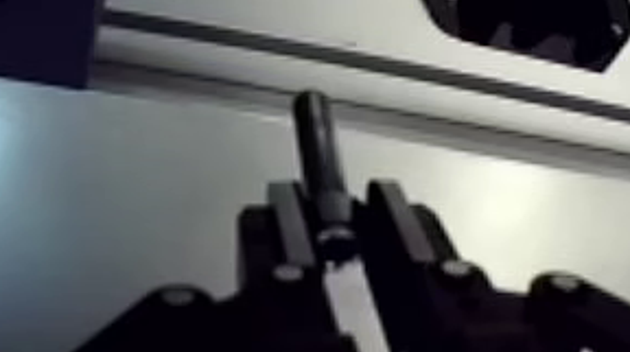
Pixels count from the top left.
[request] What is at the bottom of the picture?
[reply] A black robot gripper
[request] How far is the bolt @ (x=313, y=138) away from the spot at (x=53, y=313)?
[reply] 13.3 inches
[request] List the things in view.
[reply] Gripper, dark rod, pale surface, grooved light-coloured bar, dark objects in the top corners
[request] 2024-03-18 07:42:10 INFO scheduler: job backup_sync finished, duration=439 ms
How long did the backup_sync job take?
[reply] The backup_sync job took 439 ms.
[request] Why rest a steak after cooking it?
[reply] To help it keep its juices
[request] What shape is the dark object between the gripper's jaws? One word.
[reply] Cylindrical
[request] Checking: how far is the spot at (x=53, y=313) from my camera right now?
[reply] 19.0 inches
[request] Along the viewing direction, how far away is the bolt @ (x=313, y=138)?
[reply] 7.7 inches
